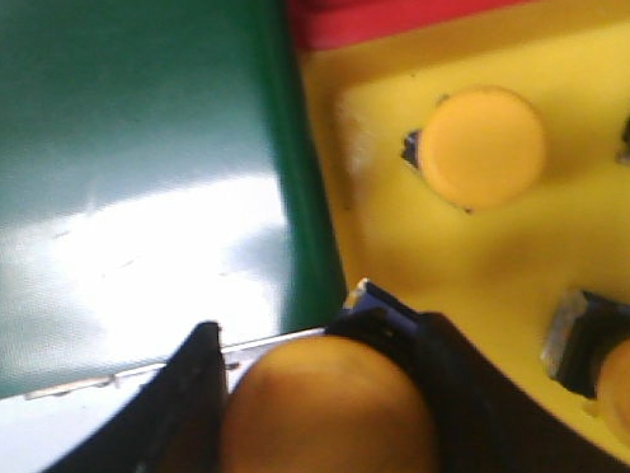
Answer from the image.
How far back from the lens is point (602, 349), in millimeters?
214 mm
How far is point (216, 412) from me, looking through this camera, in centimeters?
9.9 cm
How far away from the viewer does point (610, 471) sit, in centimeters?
6.8 cm
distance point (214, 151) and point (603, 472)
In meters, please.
0.158 m
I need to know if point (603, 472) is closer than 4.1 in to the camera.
Yes
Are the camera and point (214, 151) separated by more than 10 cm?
Yes
